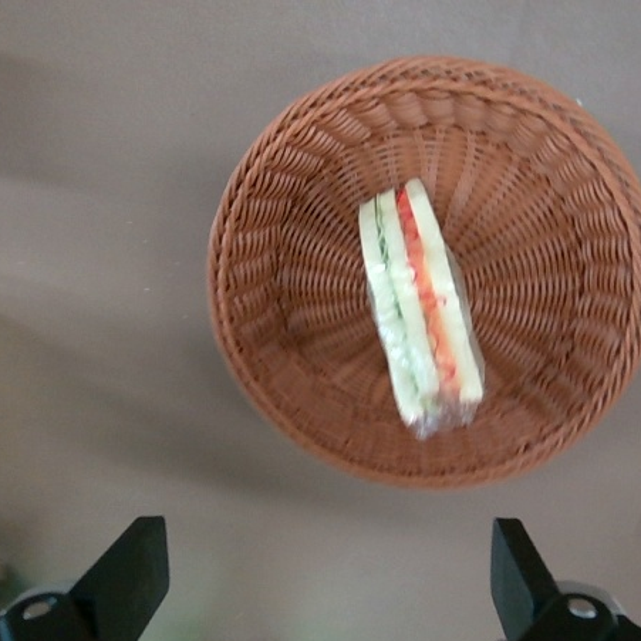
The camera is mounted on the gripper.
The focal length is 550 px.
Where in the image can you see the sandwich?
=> (417, 320)
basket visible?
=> Yes
